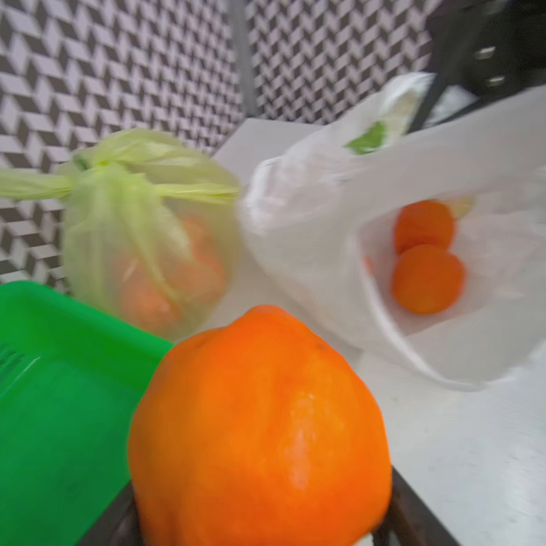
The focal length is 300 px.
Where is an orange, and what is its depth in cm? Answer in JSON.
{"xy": [259, 459], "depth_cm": 6.0}
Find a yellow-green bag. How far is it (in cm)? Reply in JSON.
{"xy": [147, 196], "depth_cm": 30.4}
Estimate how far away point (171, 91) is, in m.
0.521
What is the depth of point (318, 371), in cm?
7.3
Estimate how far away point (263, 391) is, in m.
0.068
